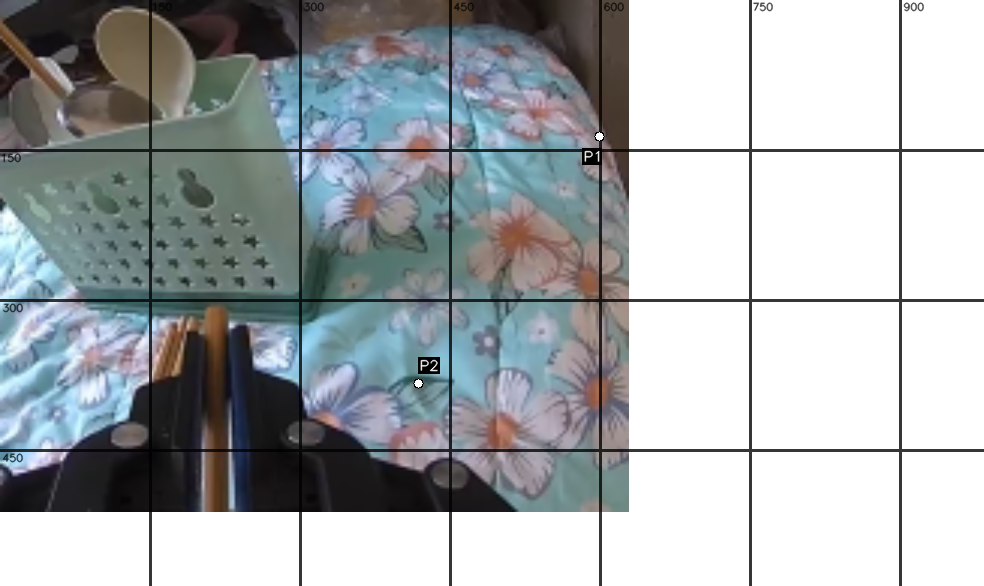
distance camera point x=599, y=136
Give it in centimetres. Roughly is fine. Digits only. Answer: 31
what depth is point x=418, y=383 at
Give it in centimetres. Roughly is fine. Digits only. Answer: 23
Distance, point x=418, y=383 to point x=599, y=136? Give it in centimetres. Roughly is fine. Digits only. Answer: 24
